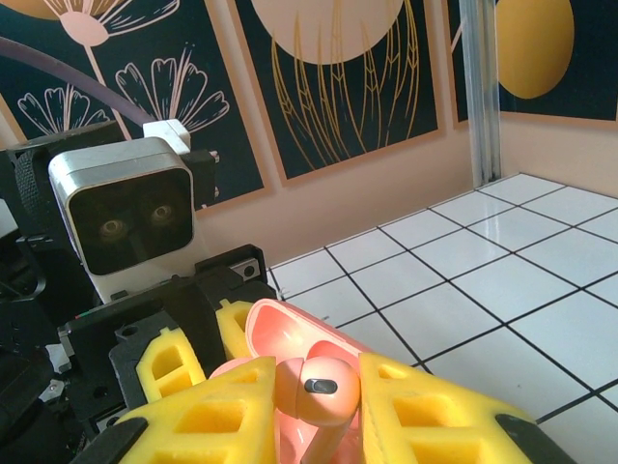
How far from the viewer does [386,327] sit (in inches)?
17.37

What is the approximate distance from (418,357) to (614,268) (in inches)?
9.93

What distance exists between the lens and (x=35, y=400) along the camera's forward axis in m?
0.35

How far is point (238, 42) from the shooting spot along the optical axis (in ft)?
1.91

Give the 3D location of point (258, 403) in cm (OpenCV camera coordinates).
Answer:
(-0.9, 3.0, 6.8)

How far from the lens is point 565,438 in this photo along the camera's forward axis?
0.28m

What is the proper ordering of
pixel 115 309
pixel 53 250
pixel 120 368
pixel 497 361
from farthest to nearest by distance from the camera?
pixel 497 361 > pixel 53 250 > pixel 115 309 > pixel 120 368

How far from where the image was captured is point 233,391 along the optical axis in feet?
0.24

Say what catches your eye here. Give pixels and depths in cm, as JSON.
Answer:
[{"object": "case", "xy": [289, 328], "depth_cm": 12.6}]

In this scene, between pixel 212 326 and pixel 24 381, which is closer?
pixel 212 326

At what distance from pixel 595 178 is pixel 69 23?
791 mm

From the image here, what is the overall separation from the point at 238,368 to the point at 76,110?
23.99 inches

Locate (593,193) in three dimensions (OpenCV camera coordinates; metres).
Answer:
(0.438, -0.065, 0.580)

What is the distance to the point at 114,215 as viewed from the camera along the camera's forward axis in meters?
0.13

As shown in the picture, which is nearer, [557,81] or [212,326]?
[212,326]

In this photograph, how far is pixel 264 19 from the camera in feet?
1.91

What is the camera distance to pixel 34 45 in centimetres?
51.3

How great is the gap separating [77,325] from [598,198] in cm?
67.3
